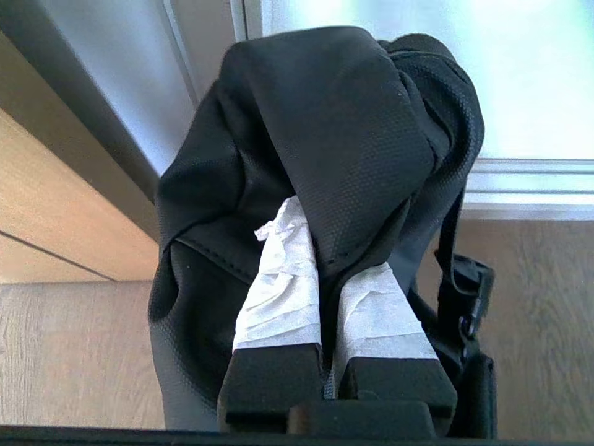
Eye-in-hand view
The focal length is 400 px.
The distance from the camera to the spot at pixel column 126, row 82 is 38 cm.
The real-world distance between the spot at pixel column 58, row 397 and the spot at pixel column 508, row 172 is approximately 94 cm.
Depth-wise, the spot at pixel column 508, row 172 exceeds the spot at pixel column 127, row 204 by 39 cm.
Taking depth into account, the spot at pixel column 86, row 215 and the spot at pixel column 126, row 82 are 14 cm apart.
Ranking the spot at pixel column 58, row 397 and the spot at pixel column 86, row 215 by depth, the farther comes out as the spot at pixel column 58, row 397.
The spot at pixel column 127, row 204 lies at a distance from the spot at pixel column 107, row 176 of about 5 cm.
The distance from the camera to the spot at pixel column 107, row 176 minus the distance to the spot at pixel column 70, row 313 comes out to -38 cm.
